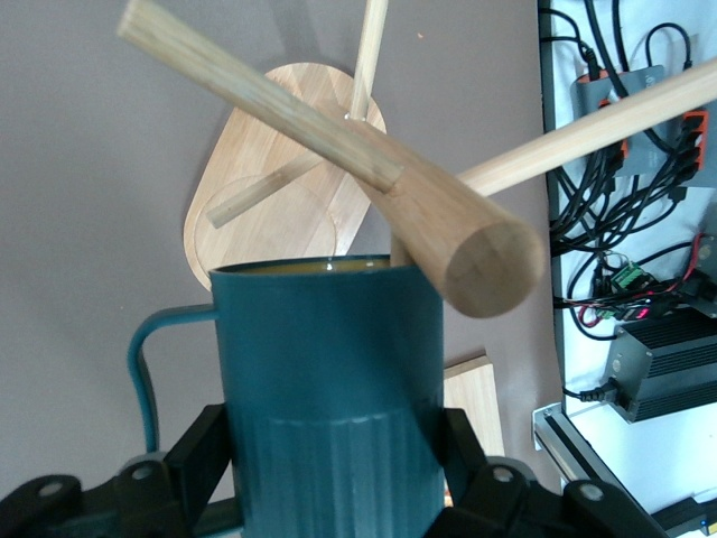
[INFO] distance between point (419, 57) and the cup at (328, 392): 31.4cm
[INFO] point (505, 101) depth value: 37.8cm
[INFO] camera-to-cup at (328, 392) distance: 11.8cm
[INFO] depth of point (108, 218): 35.0cm
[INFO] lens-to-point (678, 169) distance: 39.4cm
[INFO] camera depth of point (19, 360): 38.7cm
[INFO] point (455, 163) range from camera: 39.4cm
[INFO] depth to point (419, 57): 34.8cm
